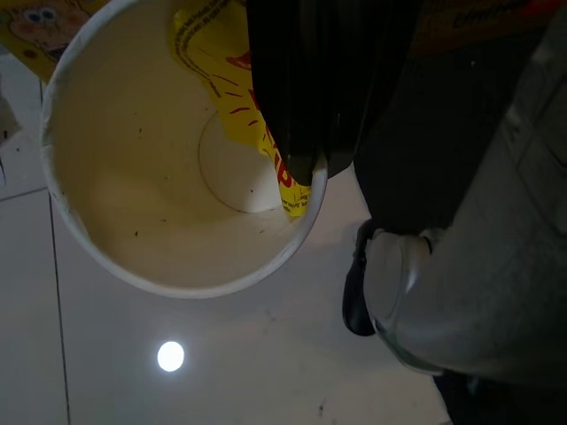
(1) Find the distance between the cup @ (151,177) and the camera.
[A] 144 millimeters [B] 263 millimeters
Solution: A
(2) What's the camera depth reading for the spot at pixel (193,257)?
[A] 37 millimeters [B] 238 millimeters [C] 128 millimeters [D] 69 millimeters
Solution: C
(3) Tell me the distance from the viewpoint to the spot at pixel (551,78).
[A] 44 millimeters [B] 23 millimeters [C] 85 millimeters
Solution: C
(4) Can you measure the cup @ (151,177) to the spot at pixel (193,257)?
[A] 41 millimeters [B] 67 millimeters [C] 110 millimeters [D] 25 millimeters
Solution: A
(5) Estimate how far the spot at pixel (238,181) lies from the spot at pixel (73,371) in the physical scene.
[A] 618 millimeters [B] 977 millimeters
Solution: A
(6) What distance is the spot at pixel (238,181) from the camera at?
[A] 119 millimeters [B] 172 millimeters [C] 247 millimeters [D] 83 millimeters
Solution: B
